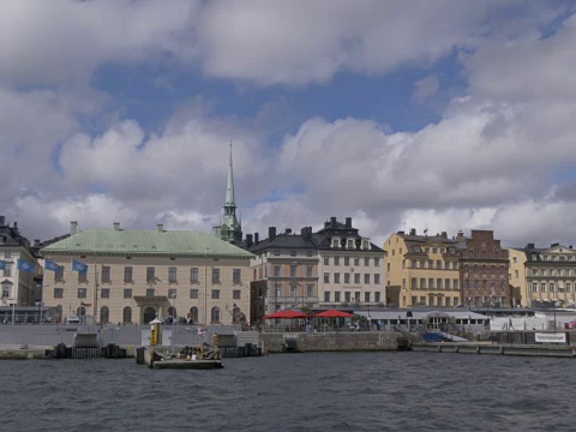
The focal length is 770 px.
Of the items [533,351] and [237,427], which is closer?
[237,427]

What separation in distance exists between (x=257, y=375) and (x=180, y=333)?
1008 inches

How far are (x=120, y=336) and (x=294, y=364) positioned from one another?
68.9ft

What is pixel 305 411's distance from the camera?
36774 millimetres

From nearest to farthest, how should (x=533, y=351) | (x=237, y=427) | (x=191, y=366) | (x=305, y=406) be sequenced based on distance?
(x=237, y=427), (x=305, y=406), (x=191, y=366), (x=533, y=351)

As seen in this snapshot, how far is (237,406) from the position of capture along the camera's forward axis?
1509 inches

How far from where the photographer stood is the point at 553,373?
53329 mm

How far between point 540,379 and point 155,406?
83.2 ft

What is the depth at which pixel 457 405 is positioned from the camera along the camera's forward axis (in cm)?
3787

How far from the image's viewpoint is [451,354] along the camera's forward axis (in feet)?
257

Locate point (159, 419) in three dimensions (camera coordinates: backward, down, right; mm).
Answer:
(-34455, 9011, -5708)

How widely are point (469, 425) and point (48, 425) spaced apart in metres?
17.6

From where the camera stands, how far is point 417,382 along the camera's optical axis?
1914 inches

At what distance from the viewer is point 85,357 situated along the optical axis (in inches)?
2801

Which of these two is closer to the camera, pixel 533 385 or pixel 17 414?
pixel 17 414

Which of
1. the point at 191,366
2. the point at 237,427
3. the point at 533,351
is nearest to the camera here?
the point at 237,427

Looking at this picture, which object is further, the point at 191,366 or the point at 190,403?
the point at 191,366

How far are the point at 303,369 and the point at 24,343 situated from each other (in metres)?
28.6

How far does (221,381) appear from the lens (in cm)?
4995

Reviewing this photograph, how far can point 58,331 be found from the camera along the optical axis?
7779cm

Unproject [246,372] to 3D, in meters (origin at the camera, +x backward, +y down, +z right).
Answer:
(-56.03, 11.32, -2.99)

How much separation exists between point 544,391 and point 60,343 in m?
45.0

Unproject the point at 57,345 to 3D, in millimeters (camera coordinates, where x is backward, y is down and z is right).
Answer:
(-71730, 11847, -21194)
